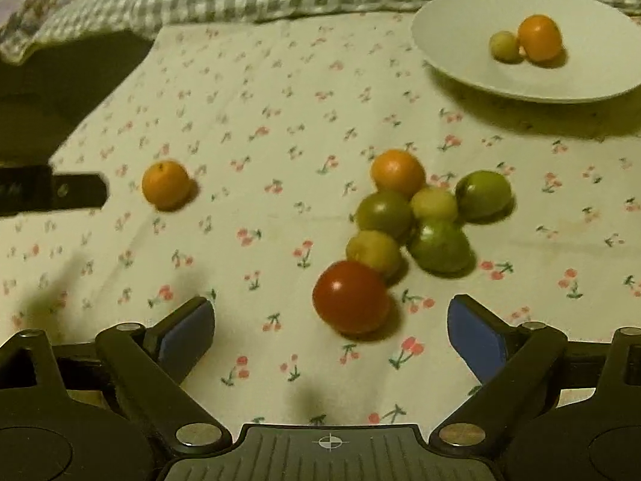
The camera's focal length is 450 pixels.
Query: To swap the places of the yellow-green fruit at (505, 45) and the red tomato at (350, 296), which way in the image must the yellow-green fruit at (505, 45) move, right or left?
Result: left
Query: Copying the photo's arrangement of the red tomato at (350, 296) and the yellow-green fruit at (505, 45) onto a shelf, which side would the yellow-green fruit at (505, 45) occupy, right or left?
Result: right
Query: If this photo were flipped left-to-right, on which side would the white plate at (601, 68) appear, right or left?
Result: left
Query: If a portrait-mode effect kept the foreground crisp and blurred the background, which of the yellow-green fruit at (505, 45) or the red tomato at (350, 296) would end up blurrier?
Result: the yellow-green fruit
